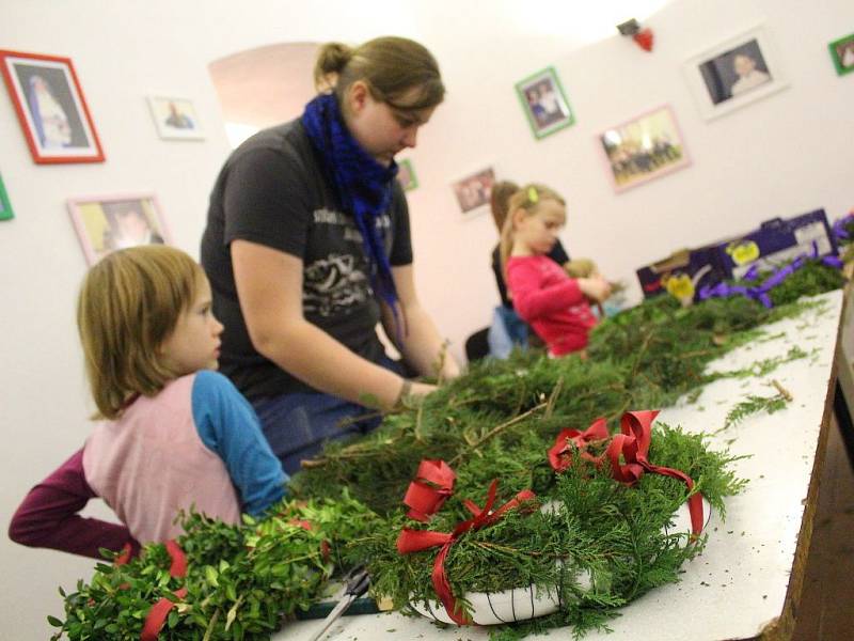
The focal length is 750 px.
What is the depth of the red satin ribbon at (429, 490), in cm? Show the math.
Edge pixels: (444, 461), (415, 520)
Actual size ≈ 6.5 cm
Apparent size = √((444 - 415)² + (520 - 461)²) = 66 px
Depth = focal length · actual size / apparent size = 750 · 6.5 / 66 = 73.9 cm
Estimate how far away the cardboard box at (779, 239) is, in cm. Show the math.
Edge pixels: (724, 256), (831, 228)
Actual size ≈ 32.1 cm
Apparent size = √((831 - 724)² + (256 - 228)²) = 111 px
Depth = focal length · actual size / apparent size = 750 · 32.1 / 111 = 216.9 cm
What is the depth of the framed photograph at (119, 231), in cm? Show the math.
Edge pixels: (76, 233), (160, 209)
Actual size ≈ 30.3 cm
Apparent size = √((160 - 76)² + (233 - 209)²) = 87 px
Depth = focal length · actual size / apparent size = 750 · 30.3 / 87 = 261.2 cm
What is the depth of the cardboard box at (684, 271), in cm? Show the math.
Edge pixels: (641, 289), (725, 265)
Actual size ≈ 27.6 cm
Apparent size = √((725 - 641)² + (289 - 265)²) = 87 px
Depth = focal length · actual size / apparent size = 750 · 27.6 / 87 = 237.9 cm
